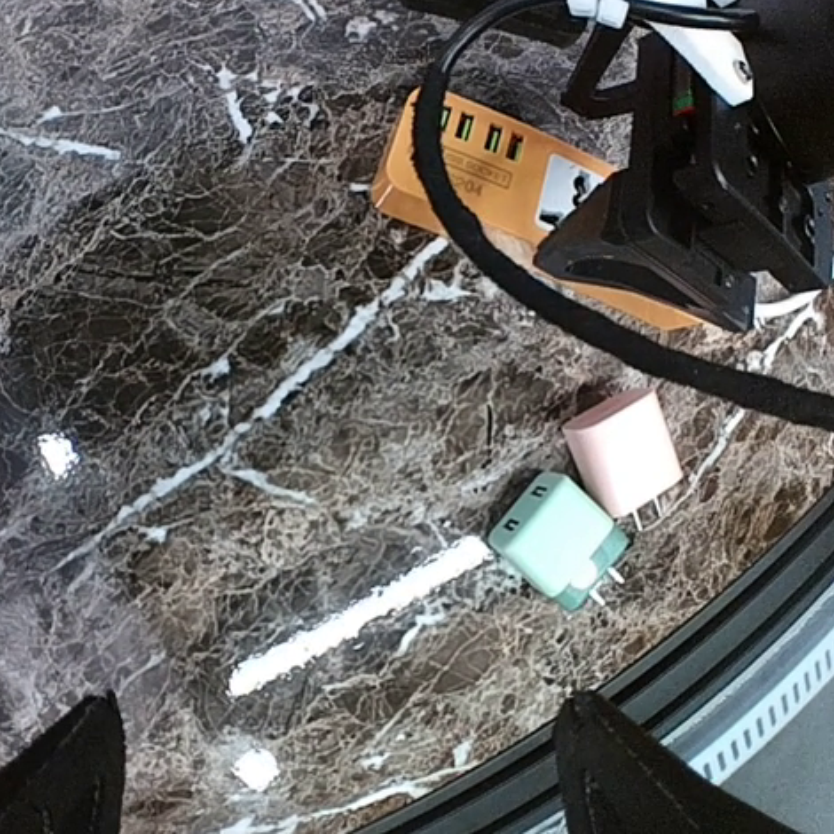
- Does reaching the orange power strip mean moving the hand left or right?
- Right
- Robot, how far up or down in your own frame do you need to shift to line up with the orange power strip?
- 8.1 cm up
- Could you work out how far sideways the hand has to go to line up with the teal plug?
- 8.4 cm to the right
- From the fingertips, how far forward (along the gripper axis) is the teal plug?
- 12.5 cm
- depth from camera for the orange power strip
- 21.8 cm
